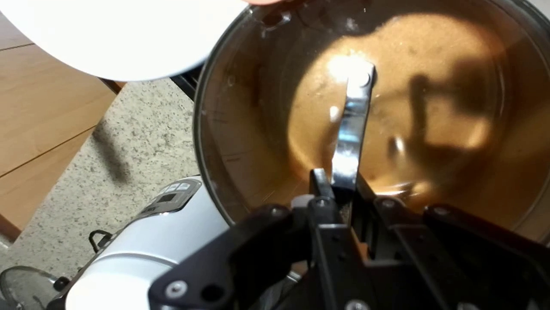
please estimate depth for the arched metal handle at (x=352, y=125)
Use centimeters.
15.1 cm
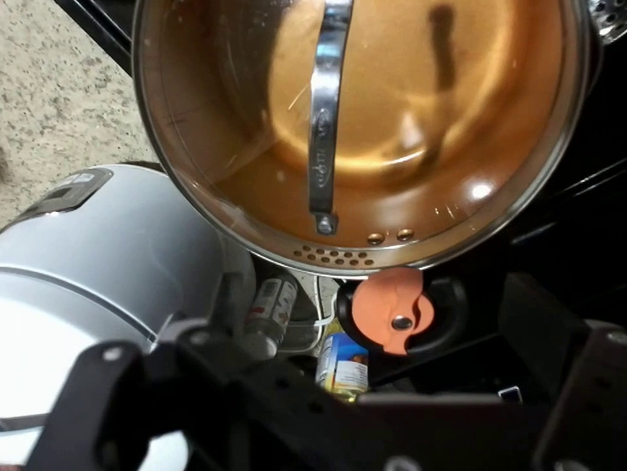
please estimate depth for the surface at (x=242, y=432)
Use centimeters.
9.6 cm
